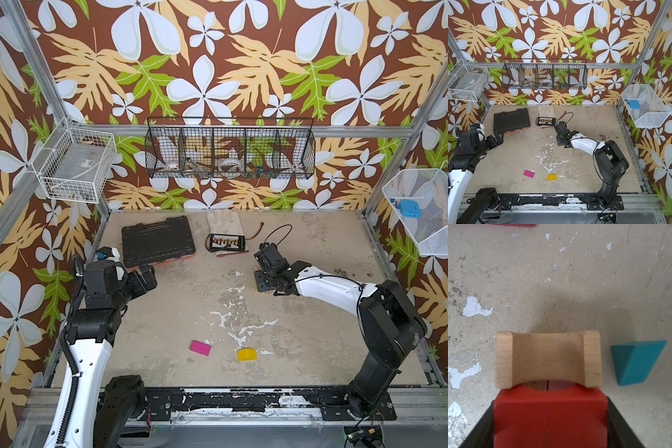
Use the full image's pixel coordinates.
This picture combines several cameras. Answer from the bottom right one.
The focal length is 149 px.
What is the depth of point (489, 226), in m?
0.167
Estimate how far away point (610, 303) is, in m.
0.164
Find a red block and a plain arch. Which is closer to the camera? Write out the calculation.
Red block: at (550, 421), depth ≈ 7.0 cm
Plain arch: at (548, 359), depth ≈ 9.1 cm
Depths: 7.0 < 9.1
Closer: red block
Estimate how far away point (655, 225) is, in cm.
17.6
